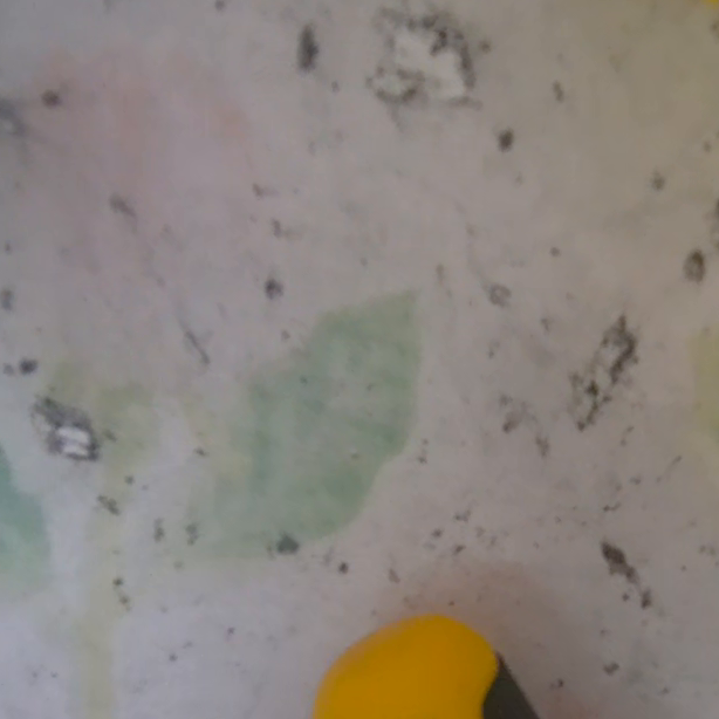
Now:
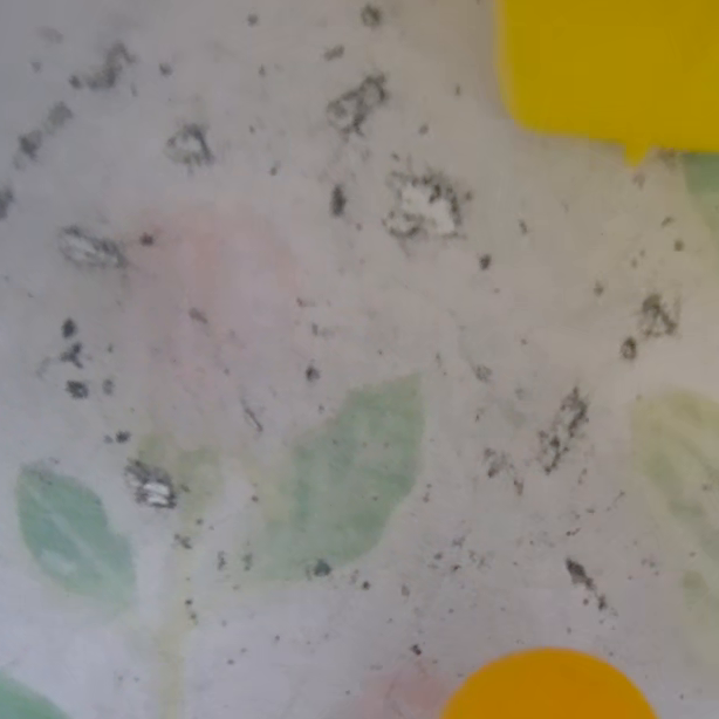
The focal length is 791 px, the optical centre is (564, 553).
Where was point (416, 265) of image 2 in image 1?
[412, 142]
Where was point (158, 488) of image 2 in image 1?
[75, 435]
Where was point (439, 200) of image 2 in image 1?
[445, 51]
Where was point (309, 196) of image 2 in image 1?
[269, 41]
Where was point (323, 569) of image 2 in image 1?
[289, 545]
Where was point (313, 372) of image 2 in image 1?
[274, 287]
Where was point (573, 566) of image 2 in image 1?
[610, 551]
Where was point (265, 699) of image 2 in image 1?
[216, 706]
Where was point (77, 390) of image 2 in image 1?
out of view
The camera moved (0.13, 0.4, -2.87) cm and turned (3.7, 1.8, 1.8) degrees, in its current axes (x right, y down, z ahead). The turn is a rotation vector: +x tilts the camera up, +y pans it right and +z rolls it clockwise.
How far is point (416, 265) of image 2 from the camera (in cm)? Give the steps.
Same point in image 1: (412, 142)
Lens distortion: small, but non-square pixels can throw off triangulation
Depth by eye ≈ 11.8 cm
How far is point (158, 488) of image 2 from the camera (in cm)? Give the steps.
Same point in image 1: (75, 435)
Lens distortion: small, but non-square pixels can throw off triangulation
Depth by eye ≈ 11.9 cm
